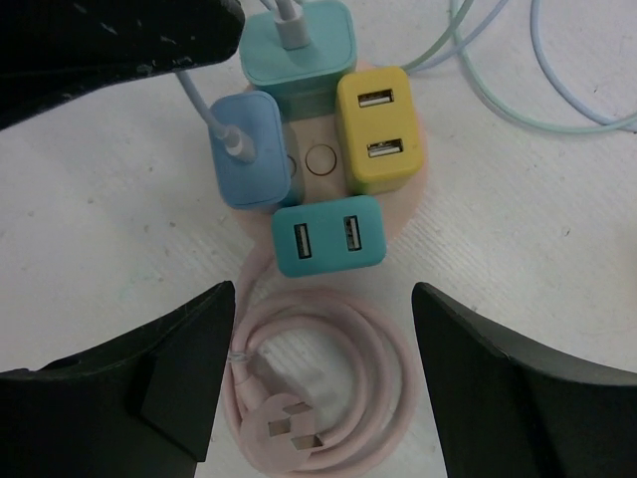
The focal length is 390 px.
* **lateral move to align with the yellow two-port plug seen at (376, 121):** right: 1.9 cm
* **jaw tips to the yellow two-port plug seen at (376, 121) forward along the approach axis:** 4.0 cm
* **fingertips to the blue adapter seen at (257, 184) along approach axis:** 2.7 cm
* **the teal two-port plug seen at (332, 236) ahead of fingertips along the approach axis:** 1.0 cm
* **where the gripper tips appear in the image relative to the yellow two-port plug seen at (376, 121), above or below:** below
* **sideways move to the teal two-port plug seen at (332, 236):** right: 0.4 cm
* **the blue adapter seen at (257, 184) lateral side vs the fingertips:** left
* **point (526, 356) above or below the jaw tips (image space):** below
